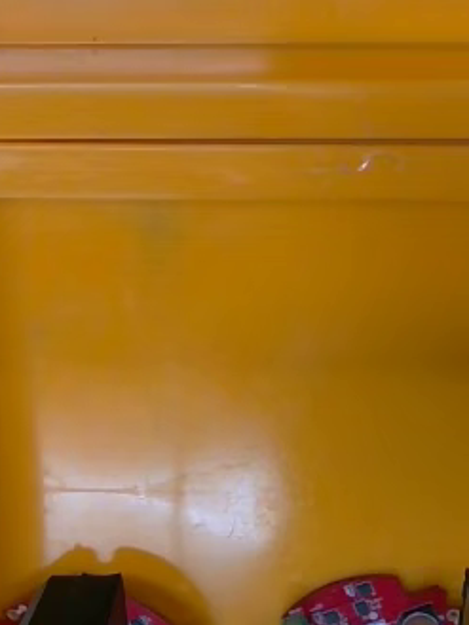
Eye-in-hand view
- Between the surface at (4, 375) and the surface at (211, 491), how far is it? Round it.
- 4 inches
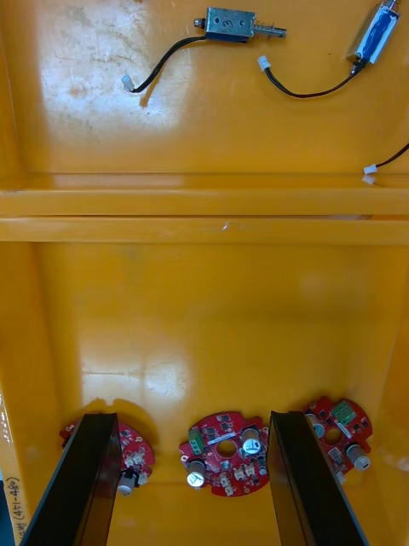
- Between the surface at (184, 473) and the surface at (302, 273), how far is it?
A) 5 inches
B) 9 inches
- B
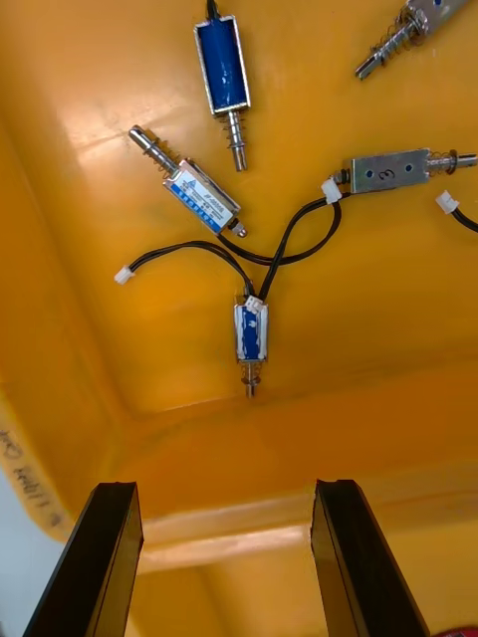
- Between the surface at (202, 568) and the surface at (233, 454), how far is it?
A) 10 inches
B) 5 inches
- B
